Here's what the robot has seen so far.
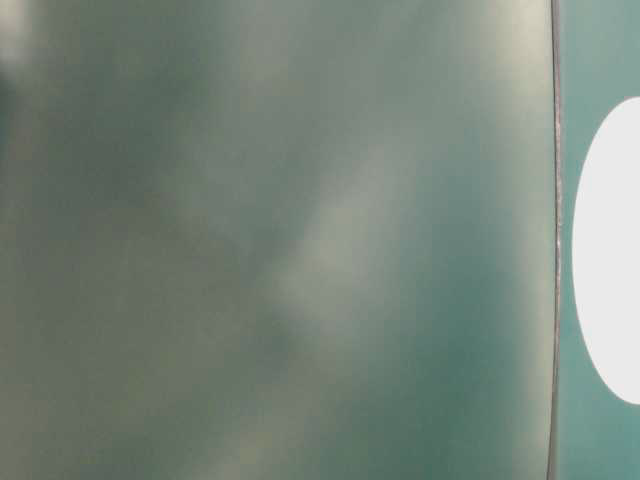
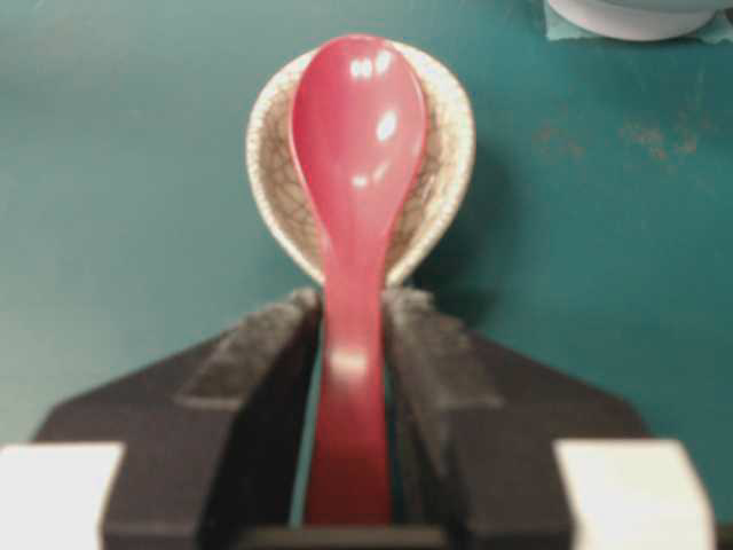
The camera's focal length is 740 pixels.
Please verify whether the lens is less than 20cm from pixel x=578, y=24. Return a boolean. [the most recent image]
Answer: False
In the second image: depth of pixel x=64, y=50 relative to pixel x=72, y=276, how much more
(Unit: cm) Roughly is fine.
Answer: 6cm
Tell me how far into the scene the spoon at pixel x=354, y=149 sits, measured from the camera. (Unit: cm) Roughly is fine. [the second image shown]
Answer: 21cm
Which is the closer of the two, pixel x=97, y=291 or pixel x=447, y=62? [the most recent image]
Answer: Pixel x=97, y=291
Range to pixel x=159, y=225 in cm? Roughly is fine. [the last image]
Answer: 23cm
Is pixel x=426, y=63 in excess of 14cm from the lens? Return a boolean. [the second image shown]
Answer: True
